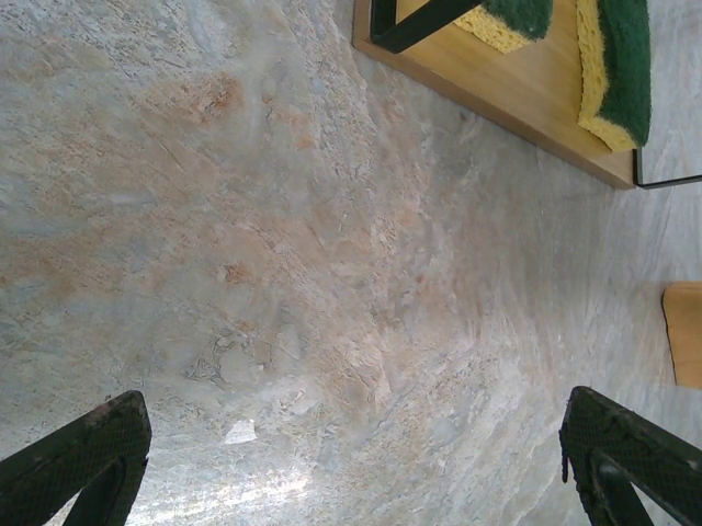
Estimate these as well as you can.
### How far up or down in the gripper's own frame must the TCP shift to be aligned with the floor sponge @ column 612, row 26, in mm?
83 up

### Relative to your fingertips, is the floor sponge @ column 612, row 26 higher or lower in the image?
higher

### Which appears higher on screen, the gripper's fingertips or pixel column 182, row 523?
the gripper's fingertips

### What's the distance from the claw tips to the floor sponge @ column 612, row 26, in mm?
310

